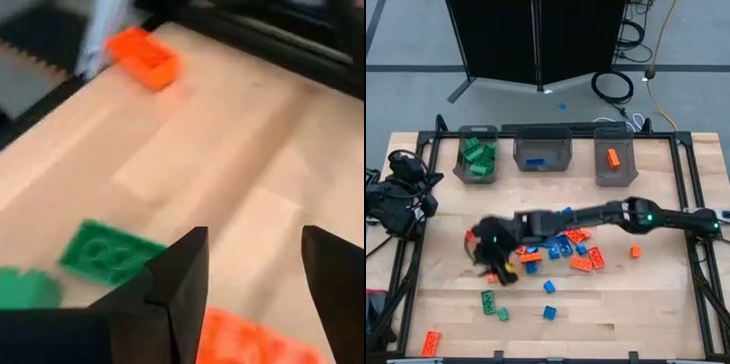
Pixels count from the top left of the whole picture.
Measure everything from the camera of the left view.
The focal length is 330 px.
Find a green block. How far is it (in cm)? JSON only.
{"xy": [110, 252], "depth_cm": 19.0}
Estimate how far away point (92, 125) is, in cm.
27.0
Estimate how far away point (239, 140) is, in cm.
26.6
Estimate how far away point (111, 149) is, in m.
0.26
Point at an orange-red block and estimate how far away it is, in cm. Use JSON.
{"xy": [248, 339], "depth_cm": 17.3}
